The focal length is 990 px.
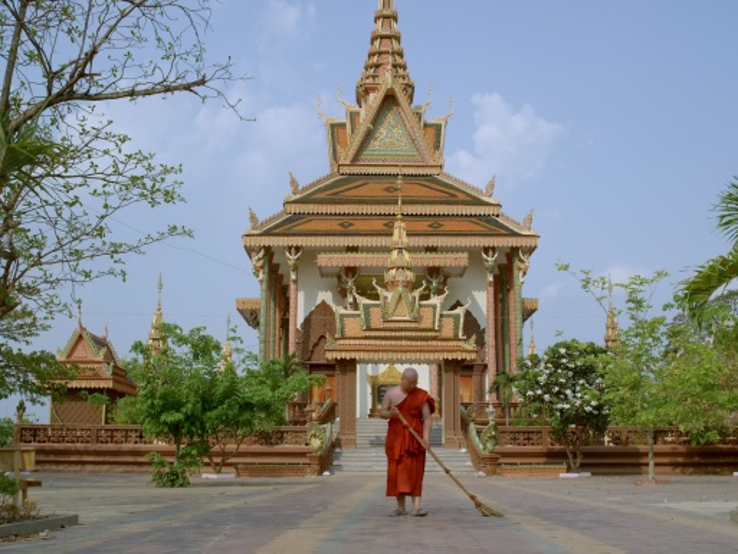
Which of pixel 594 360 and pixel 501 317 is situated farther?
pixel 501 317

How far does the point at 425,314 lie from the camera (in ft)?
99.1

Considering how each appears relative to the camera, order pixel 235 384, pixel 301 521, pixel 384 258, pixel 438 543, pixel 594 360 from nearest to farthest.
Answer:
pixel 438 543
pixel 301 521
pixel 235 384
pixel 594 360
pixel 384 258

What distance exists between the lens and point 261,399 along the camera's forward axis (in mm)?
18758

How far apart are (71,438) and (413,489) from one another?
1816cm

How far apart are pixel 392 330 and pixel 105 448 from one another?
349 inches

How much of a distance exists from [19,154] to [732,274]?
7.62m

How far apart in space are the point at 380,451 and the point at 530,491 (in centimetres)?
1000

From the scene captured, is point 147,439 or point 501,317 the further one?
point 501,317

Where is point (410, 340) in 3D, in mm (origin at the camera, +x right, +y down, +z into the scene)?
(1232, 1867, 29160)

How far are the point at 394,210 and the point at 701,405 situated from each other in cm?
1804

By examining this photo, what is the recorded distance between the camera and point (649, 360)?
2164 cm

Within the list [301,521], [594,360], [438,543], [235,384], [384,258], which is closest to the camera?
[438,543]

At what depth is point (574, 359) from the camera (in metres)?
23.8

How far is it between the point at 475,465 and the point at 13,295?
1347cm

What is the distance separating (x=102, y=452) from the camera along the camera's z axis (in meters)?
25.8

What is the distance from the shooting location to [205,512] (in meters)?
11.5

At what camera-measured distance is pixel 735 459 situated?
25.3m

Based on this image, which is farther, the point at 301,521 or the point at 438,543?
the point at 301,521

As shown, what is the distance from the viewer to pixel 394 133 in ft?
139

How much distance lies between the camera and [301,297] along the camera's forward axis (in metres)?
39.7

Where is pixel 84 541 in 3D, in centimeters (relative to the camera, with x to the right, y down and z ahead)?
(-242, 225, 843)

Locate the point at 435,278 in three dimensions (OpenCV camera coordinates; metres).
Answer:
(2.52, 0.05, 37.57)
